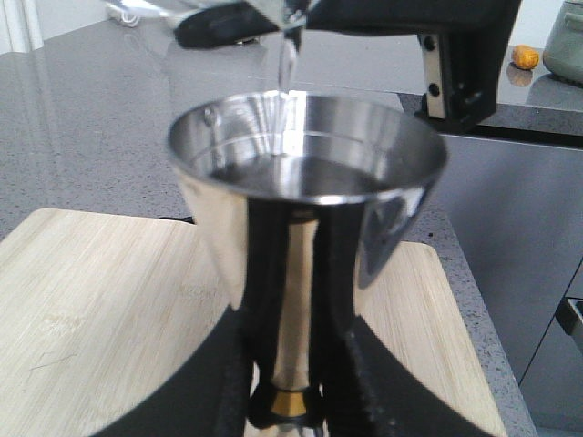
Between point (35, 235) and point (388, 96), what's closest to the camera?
Point (35, 235).

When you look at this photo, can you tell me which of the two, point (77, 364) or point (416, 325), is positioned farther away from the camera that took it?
Point (416, 325).

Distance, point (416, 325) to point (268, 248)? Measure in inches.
8.0 in.

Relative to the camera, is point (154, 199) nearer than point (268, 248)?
Nope.

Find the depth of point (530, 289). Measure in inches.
34.7 in.

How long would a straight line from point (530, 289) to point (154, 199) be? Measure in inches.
31.1 in.

